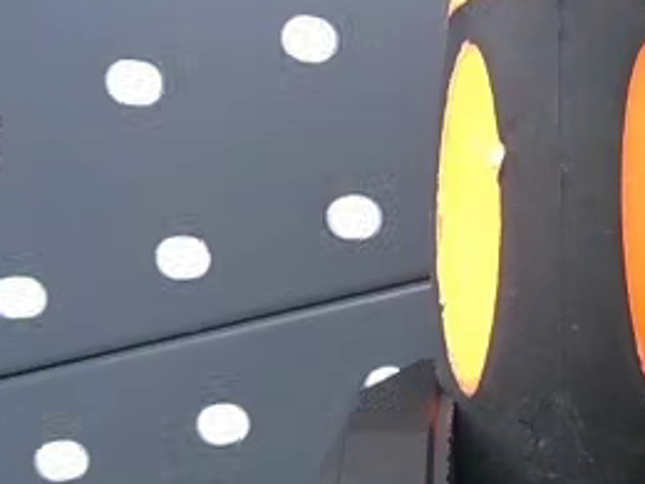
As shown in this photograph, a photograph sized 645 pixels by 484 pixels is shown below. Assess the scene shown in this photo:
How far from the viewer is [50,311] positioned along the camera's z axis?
152 mm

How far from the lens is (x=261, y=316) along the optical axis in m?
0.150

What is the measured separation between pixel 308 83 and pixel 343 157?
0.040ft

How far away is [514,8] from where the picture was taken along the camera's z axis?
0.274 ft

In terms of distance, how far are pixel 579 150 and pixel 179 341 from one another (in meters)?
0.086

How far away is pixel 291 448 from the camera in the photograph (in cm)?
14.8

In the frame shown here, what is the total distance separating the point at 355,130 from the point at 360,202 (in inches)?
0.43

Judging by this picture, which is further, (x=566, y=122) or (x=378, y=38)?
(x=378, y=38)

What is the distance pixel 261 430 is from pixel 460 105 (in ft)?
0.250

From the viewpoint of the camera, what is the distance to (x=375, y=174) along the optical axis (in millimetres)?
149

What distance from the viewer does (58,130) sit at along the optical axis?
0.503 feet

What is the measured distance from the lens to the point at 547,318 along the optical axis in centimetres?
7.7

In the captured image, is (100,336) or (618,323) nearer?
(618,323)

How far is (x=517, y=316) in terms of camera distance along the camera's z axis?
0.079 m

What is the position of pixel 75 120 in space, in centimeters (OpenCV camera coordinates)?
(-3.6, -1.8, 15.3)

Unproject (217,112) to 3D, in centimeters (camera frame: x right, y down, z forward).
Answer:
(-1.5, -1.9, 15.2)

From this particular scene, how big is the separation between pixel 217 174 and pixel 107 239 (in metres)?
0.019

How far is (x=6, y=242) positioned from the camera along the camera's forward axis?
0.503 ft

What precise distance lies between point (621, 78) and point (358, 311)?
7.4 centimetres

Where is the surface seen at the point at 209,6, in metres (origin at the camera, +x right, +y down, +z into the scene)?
(-0.016, -0.035, 0.152)
